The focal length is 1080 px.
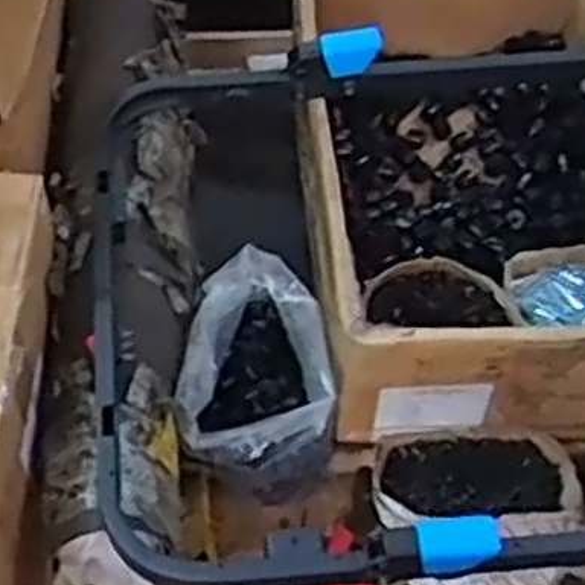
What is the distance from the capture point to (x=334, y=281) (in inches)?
36.98

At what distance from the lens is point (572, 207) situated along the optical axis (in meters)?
1.161

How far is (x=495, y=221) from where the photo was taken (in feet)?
3.835

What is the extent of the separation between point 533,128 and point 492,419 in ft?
1.333

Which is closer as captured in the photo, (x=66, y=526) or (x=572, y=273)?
(x=66, y=526)

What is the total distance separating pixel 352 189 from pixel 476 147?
15.7 cm

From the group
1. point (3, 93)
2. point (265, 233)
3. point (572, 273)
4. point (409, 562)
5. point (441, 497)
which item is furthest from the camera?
point (265, 233)

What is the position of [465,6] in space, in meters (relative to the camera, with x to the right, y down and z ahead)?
(0.199, -0.331, 1.266)

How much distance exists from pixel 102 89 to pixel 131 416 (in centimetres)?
37.4

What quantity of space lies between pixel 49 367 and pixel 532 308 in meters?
0.462

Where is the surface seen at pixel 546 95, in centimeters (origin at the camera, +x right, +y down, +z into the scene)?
(28.3, -22.1, 123.0)

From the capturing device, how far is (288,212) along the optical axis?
47.54 inches

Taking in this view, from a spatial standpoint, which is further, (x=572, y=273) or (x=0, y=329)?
(x=572, y=273)

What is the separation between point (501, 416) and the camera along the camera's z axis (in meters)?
0.992

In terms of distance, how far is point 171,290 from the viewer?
0.941 metres

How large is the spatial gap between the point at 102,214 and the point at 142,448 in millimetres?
207

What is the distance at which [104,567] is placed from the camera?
813 millimetres

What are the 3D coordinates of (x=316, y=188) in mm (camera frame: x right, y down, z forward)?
(22, -99, 1033)

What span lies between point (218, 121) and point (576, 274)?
450 mm

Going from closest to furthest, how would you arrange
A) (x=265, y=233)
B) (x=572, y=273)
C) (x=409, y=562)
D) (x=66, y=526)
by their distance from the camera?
(x=409, y=562) → (x=66, y=526) → (x=572, y=273) → (x=265, y=233)

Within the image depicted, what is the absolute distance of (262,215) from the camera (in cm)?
122.7

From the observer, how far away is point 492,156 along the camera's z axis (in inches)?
48.41

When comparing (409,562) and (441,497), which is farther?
(441,497)
